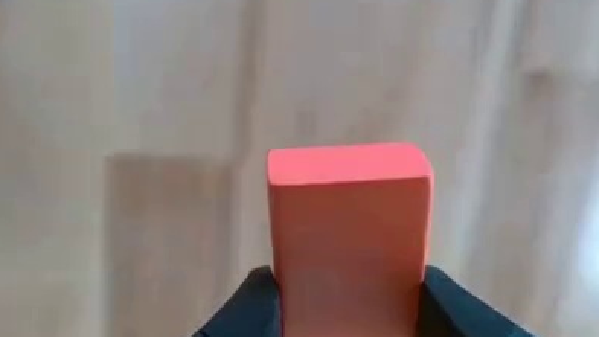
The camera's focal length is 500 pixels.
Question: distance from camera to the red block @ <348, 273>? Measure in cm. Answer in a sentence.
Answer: In camera coordinates, the red block @ <348, 273> has a depth of 9.2 cm.

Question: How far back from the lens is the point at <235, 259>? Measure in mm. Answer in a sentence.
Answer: Seen from the camera, the point at <235, 259> lies at a depth of 173 mm.

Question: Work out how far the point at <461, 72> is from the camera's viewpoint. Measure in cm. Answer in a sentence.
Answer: The camera sees the point at <461, 72> at a depth of 18.2 cm.

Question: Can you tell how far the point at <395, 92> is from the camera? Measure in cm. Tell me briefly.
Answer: The point at <395, 92> is at a depth of 17.7 cm.

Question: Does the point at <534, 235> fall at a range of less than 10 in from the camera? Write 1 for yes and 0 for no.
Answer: 1

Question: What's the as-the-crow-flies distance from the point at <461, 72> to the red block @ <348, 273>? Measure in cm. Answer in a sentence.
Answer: The vector from the point at <461, 72> to the red block @ <348, 273> has a length of 11.6 cm.

